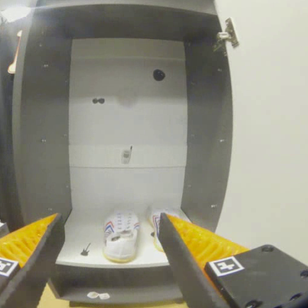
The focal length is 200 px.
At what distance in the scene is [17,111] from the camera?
23.8 centimetres

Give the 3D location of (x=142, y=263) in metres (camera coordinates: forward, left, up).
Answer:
(0.346, 0.012, -0.251)

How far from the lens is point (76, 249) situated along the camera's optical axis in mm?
366

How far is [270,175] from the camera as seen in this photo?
24.4 cm

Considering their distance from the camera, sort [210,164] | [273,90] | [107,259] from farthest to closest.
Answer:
[210,164], [107,259], [273,90]

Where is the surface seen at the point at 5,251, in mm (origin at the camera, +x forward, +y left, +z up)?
(72, 74, -63)

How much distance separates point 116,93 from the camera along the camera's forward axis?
54.2 centimetres

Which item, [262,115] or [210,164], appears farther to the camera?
[210,164]

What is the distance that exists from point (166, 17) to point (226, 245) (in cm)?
45.2

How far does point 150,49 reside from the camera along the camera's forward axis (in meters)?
0.529

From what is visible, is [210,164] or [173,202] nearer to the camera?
[210,164]

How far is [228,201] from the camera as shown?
13.80 inches

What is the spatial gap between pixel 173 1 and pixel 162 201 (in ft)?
1.996

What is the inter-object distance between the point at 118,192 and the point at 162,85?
38.9 cm

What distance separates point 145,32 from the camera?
1.469 feet

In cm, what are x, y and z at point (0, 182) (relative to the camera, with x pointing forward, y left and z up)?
(75.2, 72.7, -18.0)

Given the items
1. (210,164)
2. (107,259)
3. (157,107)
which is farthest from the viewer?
(157,107)

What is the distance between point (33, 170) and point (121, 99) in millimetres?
349

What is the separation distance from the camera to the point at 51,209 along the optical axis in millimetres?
380

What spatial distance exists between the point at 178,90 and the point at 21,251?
0.580 metres

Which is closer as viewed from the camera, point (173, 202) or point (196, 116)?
point (196, 116)

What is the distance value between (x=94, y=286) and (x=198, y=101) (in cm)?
65.2

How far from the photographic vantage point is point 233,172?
0.341 meters
